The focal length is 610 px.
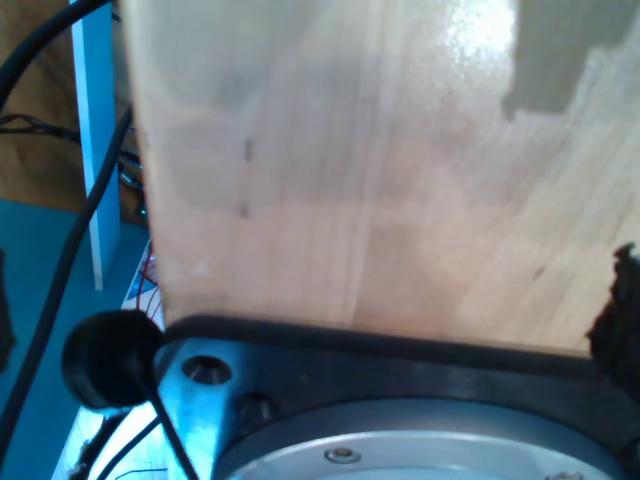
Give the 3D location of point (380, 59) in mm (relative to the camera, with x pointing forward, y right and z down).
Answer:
(95, 10, -29)

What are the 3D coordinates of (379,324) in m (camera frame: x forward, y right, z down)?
(0.138, 0.014, 0.018)

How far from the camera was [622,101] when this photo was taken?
0.319 ft

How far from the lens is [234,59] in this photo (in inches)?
3.80

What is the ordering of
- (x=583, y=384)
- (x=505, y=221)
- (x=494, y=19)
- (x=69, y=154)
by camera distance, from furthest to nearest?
(x=69, y=154) > (x=583, y=384) > (x=505, y=221) > (x=494, y=19)

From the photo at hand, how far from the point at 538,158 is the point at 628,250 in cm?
3.0

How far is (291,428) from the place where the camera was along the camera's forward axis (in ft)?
0.469

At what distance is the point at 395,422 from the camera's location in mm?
136

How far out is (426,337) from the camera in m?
0.140

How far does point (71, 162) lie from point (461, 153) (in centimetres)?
114.1

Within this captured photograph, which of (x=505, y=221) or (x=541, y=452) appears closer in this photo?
(x=505, y=221)

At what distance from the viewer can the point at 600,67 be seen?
0.094 metres

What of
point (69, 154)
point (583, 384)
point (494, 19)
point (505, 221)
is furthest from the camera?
point (69, 154)

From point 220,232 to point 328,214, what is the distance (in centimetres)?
2.2

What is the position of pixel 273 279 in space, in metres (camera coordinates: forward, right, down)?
(0.130, -0.009, 0.008)

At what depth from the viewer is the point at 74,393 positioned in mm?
149

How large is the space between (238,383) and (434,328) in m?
0.049

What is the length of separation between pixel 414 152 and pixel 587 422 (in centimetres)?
8.8

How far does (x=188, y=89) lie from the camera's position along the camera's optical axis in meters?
0.101

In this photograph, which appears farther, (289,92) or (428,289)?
(428,289)

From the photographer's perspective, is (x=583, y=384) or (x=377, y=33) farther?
(x=583, y=384)

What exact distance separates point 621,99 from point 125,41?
0.079 m

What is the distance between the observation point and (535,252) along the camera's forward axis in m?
0.120
